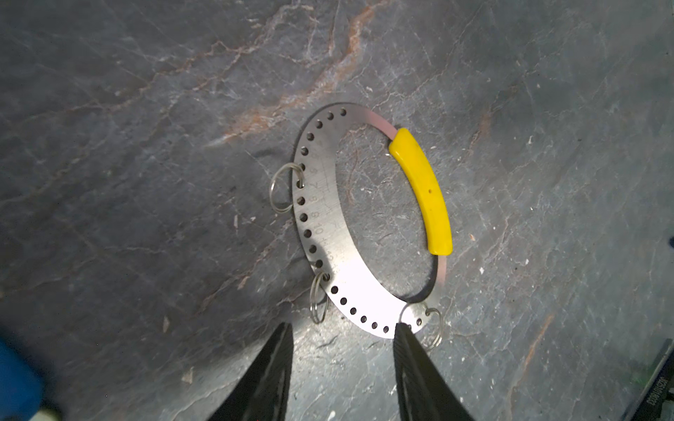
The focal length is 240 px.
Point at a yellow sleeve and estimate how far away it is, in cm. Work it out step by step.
Location: (420, 193)
Edges: (399, 130), (448, 255)
Size in the image = sqrt((448 - 399)**2 + (255 - 130)**2) = 134 px
Physical size ~ 8.1 cm
Distance = focal length * physical size / size in the image = 240 * 8.1 / 134 = 14.5 cm
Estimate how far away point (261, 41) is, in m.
0.117
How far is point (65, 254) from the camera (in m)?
0.090
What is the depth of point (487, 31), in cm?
18.1
